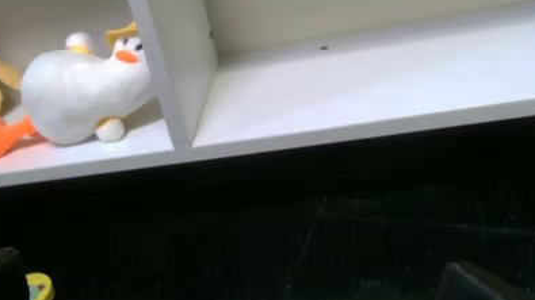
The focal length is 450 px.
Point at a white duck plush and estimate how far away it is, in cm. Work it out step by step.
Pixel: (84, 91)
Endpoints: (52, 51), (68, 143)
Apparent size = √((68 - 52)² + (143 - 51)²) = 93 px
Physical size ≈ 7.4 cm
Depth = focal length · physical size / apparent size = 450 · 7.4 / 93 = 35.8 cm
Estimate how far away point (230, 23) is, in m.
0.47
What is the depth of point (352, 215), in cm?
34.9
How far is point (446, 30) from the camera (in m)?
0.42
